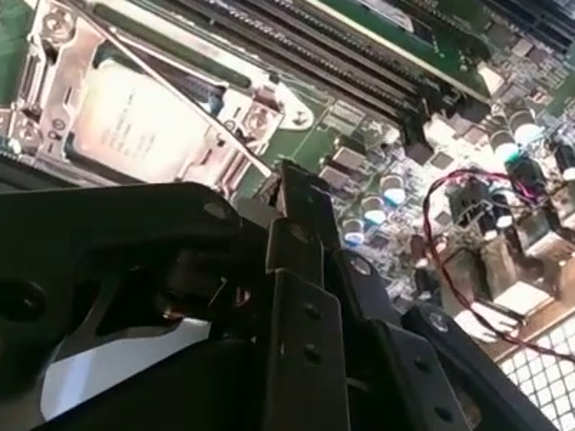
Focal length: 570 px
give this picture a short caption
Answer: robot gripper over a computer's insides
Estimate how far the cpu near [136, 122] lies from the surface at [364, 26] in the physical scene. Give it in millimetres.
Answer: ~88 mm.
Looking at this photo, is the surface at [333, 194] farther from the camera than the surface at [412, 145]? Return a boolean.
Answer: True
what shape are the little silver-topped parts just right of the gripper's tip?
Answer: they're small upright cylinders.
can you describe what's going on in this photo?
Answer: a black robotic gripper reaches in from the bottom of the view, close to an opened-up computer. behind it is a green circuit board with a processor in a metal socket, long memory slots and lots of small components. a thin twisted red and dark wire loops down the right side, and there's a pale grid in the lower right corner.
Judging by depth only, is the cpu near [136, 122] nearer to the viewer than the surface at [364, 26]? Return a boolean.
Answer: False
